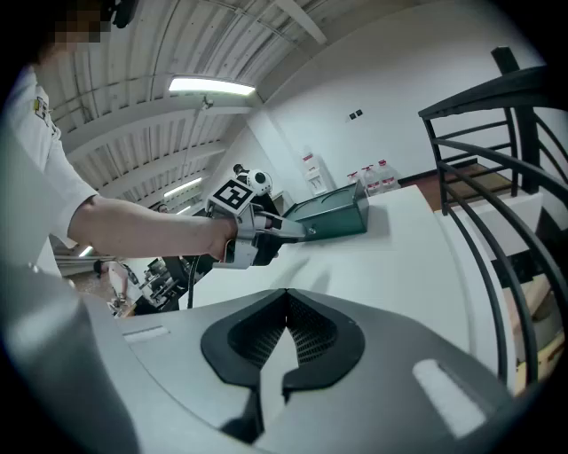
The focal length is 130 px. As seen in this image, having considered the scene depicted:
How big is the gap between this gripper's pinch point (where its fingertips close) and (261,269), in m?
0.28

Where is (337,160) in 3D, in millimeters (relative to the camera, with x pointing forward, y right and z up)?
(2157, 932, 1140)

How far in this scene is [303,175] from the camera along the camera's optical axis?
255.1 cm

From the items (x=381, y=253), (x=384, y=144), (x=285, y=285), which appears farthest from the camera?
(x=384, y=144)

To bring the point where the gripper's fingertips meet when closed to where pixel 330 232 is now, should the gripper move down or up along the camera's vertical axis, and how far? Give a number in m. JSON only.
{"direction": "up", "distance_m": 0.035}

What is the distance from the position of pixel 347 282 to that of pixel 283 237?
0.446 ft

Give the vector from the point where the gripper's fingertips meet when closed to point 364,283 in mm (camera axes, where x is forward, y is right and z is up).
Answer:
(68, 125, -34)

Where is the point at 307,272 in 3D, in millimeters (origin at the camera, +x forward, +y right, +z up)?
(259, 45, -96)

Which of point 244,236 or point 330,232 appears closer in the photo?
point 244,236

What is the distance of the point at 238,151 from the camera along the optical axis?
3175mm

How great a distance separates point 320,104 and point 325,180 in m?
1.35

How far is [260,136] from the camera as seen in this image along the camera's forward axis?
252.7 cm

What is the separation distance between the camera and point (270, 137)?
8.033ft

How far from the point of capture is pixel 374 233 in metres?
0.24

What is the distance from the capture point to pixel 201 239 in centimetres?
17.9

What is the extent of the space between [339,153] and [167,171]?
429.0 cm

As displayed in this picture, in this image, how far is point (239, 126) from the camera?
2.75 meters

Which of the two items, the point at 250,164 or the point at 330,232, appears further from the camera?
the point at 250,164

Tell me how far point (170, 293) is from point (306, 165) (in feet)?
9.24

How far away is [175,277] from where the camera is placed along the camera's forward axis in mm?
1322

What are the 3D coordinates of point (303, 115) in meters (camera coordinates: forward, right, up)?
(2.024, 0.325, 1.987)

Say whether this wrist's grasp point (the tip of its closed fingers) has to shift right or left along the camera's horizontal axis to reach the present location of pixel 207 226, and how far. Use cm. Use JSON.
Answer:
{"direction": "left", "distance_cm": 11.0}

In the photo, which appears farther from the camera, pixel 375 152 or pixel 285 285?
pixel 375 152

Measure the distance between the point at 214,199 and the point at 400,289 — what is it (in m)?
0.30

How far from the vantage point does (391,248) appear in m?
0.19

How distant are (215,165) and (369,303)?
4.96 metres

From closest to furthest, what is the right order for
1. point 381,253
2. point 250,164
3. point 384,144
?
1. point 381,253
2. point 384,144
3. point 250,164
